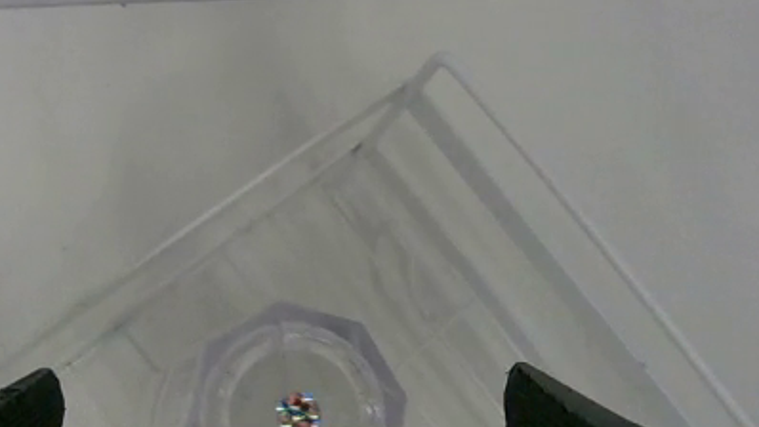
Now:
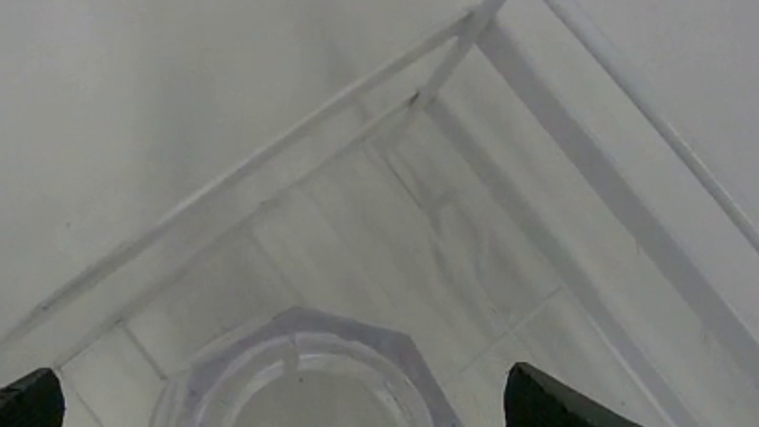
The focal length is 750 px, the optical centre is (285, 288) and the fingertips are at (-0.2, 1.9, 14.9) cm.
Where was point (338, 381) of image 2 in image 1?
[311, 358]
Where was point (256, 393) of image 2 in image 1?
[250, 367]
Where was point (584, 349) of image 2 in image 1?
[491, 350]
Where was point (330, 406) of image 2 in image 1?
[306, 377]
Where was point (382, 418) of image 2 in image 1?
[344, 385]
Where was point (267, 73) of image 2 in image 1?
[236, 126]
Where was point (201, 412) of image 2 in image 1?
[210, 381]
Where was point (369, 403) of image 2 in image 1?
[334, 374]
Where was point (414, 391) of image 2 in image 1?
[367, 366]
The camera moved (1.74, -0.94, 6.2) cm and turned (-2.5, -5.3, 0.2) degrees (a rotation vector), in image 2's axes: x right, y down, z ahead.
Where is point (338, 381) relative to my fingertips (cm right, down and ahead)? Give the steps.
Match in image 1: (311, 358)
Lens distortion: small
Without the rotation = (311, 358) rotated by (2.5, 5.3, -0.2) degrees = (381, 325)
Shift in y = 325 − 381 = -56 px
Pixels from centre = 325 − 288 = 37 px
Depth = (focal length × move down − pixels from centre × move ahead) ÷ shift = (750 × (-0.94) − 37 × 6.2) ÷ (-56) = (-705 − 229.4) ÷ (-56) = -934.4 ÷ (-56) = 16.7 cm
Right of the camera = (x − centre x) × depth ÷ focal length = (338 − 285) × 16.7 ÷ 750 = 1.2 cm
Down from the camera = (y − centre y) × depth ÷ focal length = (381 − 288) × 16.7 ÷ 750 = 2.1 cm
From the fingertips = (right, down, depth) − fingertips = (1.2, 2.1, 16.7) − (-0.2, 1.9, 14.9) = (1.4, 0.2, 1.8) cm
Would the fingertips close on that exact spot? maybe
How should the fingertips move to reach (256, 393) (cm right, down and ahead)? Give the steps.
Match in image 1: (250, 367)
Lens distortion: small
Without the rotation = (250, 367) rotated by (2.5, 5.3, -0.2) degrees = (320, 334)
Shift in x = 320 − 256 = 64 px
Pixels from centre = 320 − 285 = 35 px
Depth = (focal length × move right − pixels from centre × move ahead) ÷ shift = (750 × 1.74 − 35 × 6.2) ÷ 64 = (1305 − 217) ÷ 64 = 1088 ÷ 64 = 17.0 cm
Right of the camera = (x − centre x) × depth ÷ focal length = (256 − 285) × 17.0 ÷ 750 = -0.7 cm
Down from the camera = (y − centre y) × depth ÷ focal length = (393 − 288) × 17.0 ÷ 750 = 2.4 cm
From the fingertips = (right, down, depth) − fingertips = (-0.7, 2.4, 17.0) − (-0.2, 1.9, 14.9) = (-0.5, 0.5, 2.1) cm
Would the fingertips close on that exact spot? no
